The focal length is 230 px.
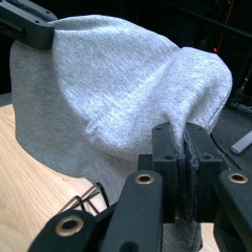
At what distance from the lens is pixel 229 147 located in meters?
1.451

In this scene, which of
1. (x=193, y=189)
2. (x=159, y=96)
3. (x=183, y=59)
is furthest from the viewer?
(x=183, y=59)

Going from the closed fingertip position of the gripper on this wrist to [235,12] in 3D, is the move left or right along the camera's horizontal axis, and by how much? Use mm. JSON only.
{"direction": "right", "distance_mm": 801}

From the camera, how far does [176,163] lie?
75 millimetres

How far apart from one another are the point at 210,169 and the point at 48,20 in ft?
0.600

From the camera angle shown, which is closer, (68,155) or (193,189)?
(193,189)

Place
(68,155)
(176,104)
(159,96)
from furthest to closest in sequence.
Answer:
(68,155), (159,96), (176,104)

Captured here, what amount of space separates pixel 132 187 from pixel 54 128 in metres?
0.158

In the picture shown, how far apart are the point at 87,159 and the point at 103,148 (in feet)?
0.159

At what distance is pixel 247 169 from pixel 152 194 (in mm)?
1476

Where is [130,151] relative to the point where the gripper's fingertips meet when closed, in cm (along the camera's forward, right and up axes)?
(2.0, -2.1, -0.8)

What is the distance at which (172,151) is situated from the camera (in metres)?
0.080

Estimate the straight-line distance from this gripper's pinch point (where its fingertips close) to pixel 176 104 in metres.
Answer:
0.018

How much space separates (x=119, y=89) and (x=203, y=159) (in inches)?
4.44

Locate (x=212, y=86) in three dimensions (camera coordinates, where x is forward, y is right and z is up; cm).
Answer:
(13.3, 5.3, 2.4)

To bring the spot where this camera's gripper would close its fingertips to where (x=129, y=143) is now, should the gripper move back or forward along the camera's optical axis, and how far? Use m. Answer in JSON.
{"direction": "forward", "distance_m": 0.021}

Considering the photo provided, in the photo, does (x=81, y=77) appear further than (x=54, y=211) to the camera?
No

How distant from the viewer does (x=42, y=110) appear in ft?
0.691

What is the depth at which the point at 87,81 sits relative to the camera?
181 mm

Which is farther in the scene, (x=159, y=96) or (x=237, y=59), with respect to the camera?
(x=237, y=59)

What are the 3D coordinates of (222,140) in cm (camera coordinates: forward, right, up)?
(150.2, 67.0, -9.8)

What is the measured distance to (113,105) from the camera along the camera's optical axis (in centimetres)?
17.0

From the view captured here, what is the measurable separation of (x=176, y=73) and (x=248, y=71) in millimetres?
1934

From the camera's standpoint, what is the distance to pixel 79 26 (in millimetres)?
189

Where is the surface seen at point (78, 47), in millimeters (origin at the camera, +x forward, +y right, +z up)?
(185, -36, 61)

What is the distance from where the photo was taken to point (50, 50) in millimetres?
193

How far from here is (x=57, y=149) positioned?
21.6 cm
